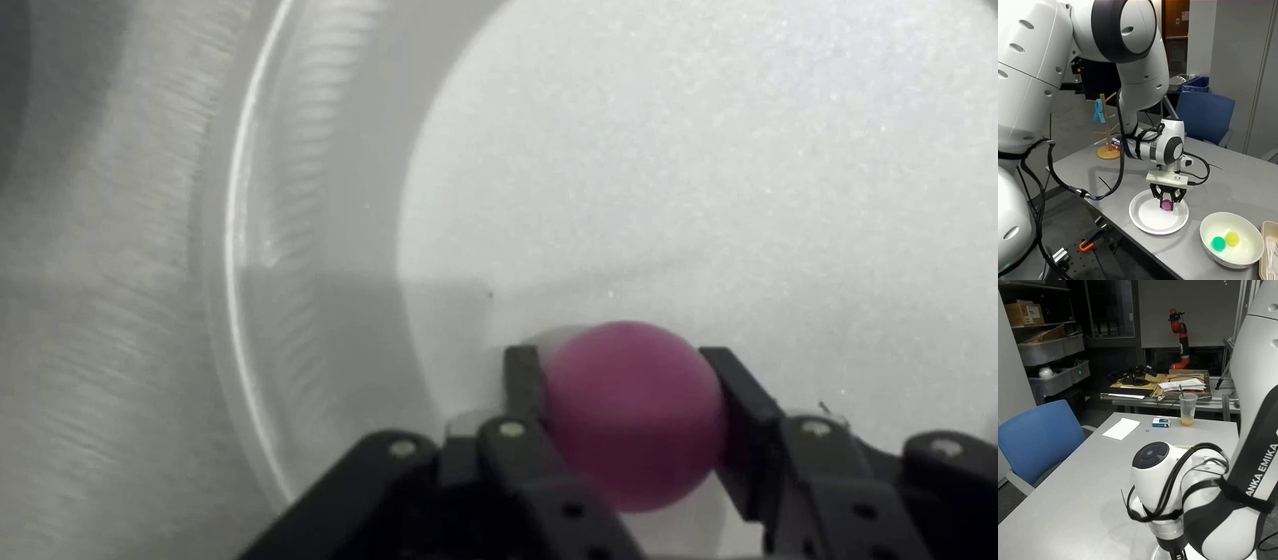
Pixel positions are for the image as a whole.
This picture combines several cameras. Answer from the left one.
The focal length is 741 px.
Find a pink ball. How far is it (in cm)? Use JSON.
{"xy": [632, 428], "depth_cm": 13.9}
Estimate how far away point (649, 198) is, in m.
0.175
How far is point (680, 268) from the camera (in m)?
0.178
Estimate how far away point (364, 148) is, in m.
0.160
